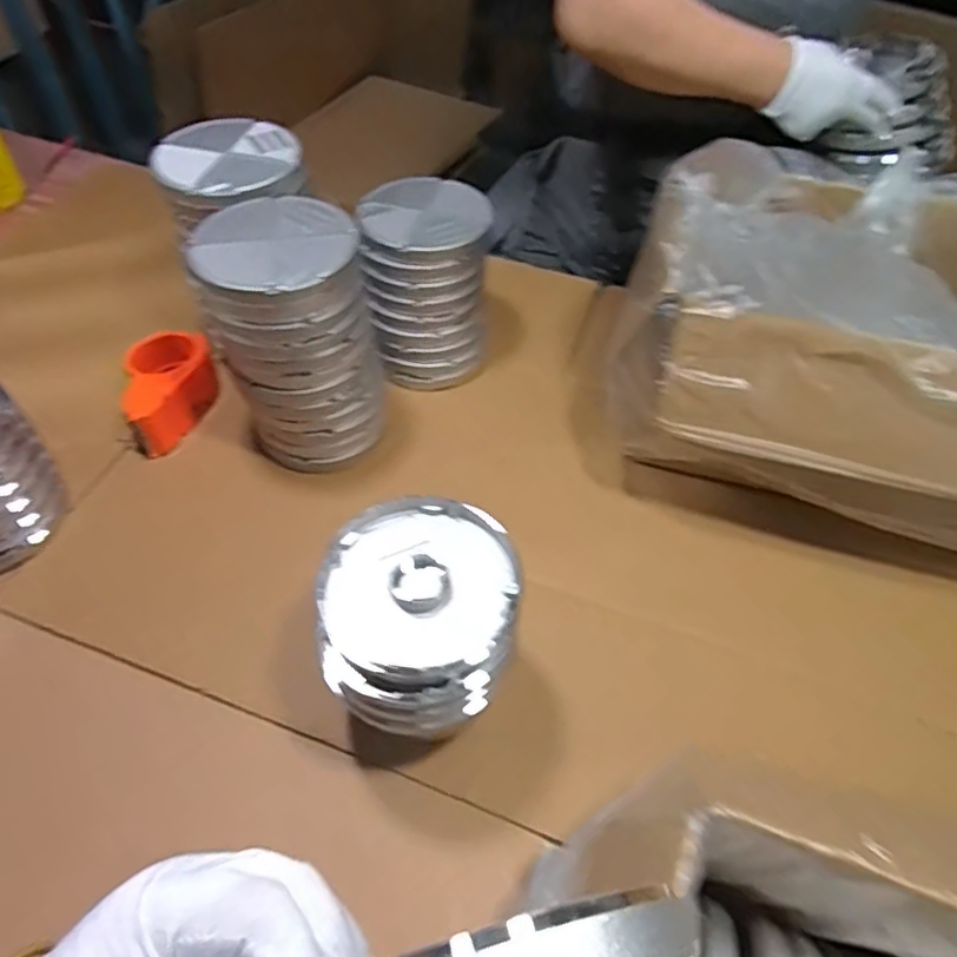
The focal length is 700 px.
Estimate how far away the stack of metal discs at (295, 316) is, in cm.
69.3
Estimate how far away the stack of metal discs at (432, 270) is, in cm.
79.9
